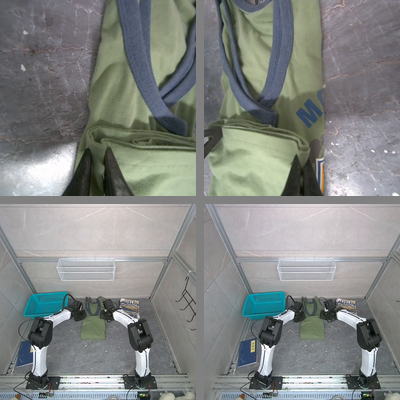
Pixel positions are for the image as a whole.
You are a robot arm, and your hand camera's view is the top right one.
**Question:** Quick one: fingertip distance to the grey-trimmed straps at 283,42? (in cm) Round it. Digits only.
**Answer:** 14

